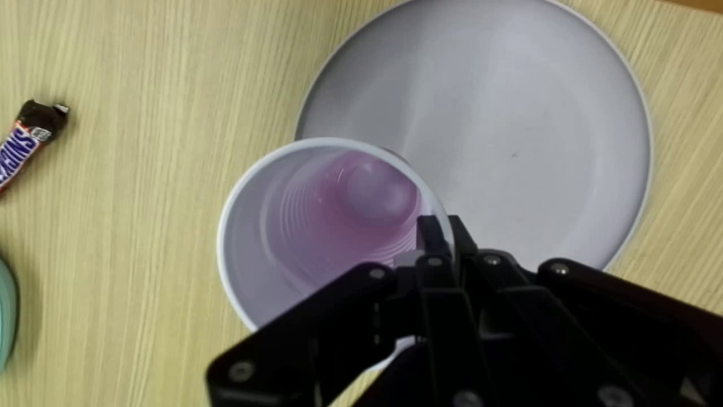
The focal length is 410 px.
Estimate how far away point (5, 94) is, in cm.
35.8
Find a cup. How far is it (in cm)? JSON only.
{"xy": [316, 226], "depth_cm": 22.9}
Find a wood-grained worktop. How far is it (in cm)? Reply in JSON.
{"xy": [170, 170], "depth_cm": 35.9}
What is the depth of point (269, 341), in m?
0.095
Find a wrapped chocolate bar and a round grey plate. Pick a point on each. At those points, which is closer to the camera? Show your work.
Wrapped chocolate bar: pixel (25, 142), depth: about 35.4 cm
Round grey plate: pixel (508, 130), depth: about 31.2 cm
Comparison: 31.2 < 35.4
Closer: round grey plate
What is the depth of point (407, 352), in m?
0.095
